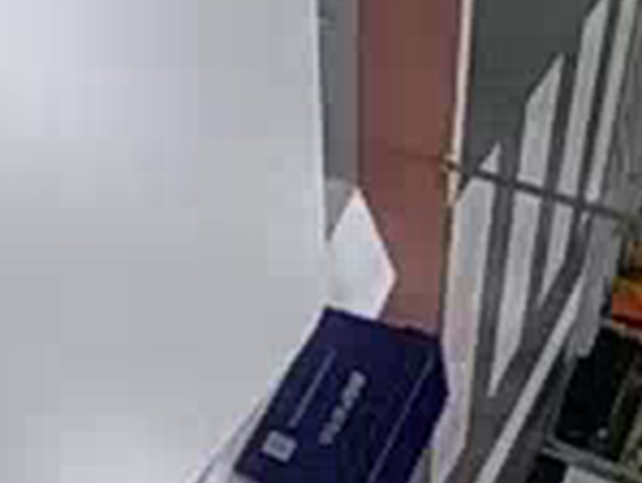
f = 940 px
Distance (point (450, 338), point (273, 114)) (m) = 4.27
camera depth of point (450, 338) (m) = 4.84
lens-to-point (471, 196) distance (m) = 4.40
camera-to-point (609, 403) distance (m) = 9.32
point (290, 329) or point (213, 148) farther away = point (290, 329)
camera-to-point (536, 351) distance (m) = 7.06
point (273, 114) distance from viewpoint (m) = 0.67
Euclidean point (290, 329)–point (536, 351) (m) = 6.49
